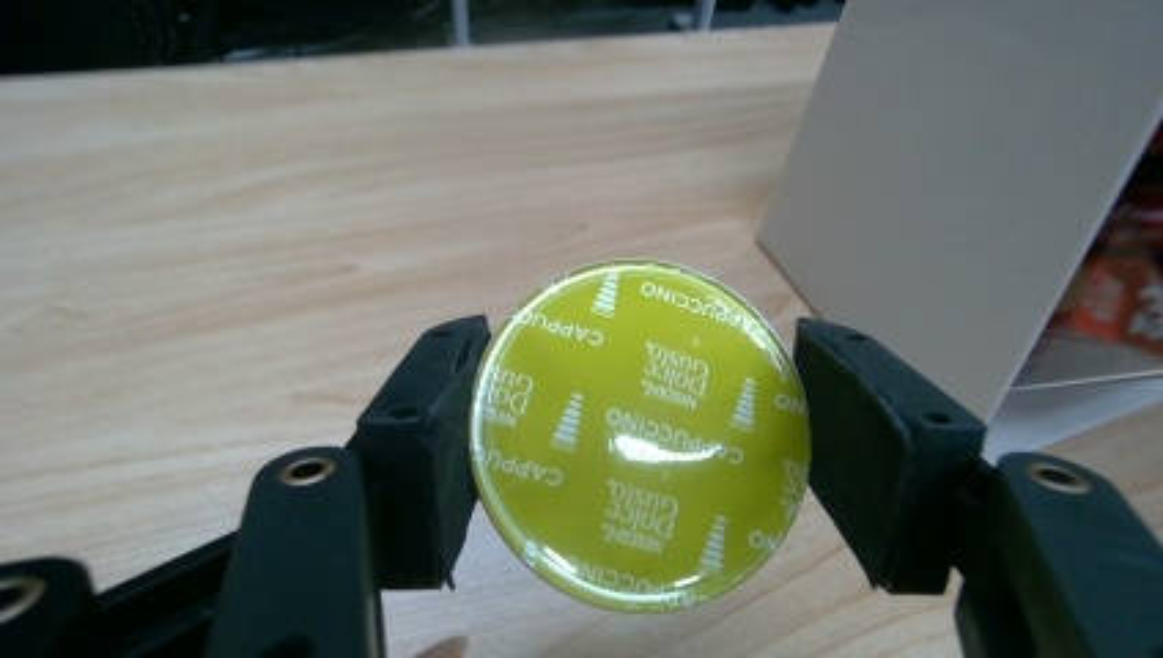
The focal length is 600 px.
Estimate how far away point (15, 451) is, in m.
0.176
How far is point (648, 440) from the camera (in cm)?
8.6
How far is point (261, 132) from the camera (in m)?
0.286
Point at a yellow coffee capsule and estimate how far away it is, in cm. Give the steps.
Pixel: (643, 445)
Edges: (640, 261), (640, 610)
Apparent span = 610 - 261 = 349 px
Real span ≈ 5.0 cm
Distance = focal length · real span / apparent span = 600 · 5.0 / 349 = 8.6 cm
